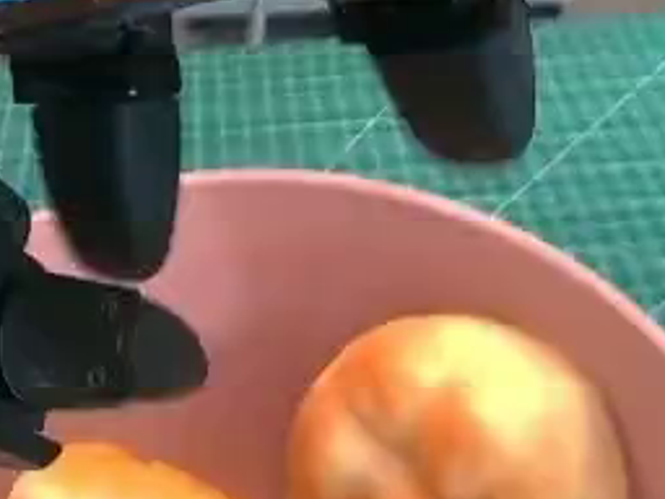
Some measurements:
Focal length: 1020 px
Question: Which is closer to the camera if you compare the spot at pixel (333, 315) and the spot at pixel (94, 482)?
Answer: the spot at pixel (94, 482)

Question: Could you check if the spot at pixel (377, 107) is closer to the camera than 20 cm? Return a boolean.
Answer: false

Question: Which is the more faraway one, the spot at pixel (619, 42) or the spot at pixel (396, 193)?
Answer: the spot at pixel (619, 42)

